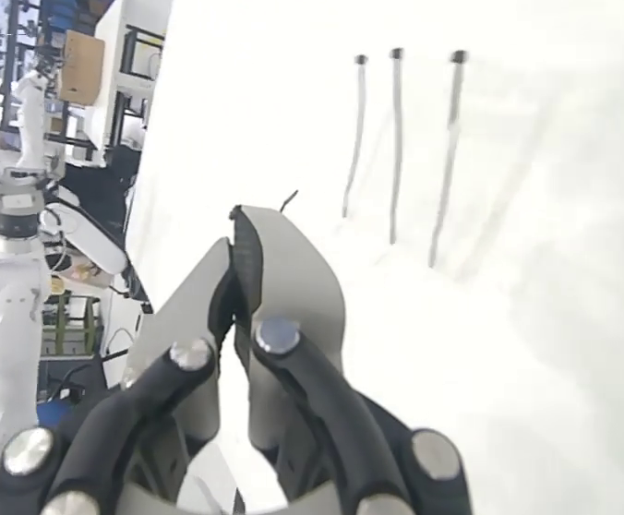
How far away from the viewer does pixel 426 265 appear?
231 millimetres

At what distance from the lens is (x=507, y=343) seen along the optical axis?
197 millimetres

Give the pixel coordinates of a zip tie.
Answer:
(287,199)

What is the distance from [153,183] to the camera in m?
0.666

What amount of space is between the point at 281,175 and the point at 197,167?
0.207 m

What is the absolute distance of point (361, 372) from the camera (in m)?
0.259

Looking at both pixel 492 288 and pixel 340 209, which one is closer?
pixel 492 288

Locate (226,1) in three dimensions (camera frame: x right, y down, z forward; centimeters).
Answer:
(-10.3, -31.1, 48.1)

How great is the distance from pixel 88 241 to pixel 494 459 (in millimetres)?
2108

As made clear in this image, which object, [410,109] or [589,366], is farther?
[410,109]

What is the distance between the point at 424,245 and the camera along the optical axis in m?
0.235

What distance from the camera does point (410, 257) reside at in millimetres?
241

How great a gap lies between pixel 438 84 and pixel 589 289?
0.126 metres

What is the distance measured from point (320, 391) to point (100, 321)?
4996 millimetres

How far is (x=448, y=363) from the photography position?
0.710 feet

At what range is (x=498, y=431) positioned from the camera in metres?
0.196

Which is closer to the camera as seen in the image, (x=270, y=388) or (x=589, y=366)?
(x=270, y=388)

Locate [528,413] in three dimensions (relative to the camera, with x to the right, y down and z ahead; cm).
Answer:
(8.5, 6.2, 18.8)
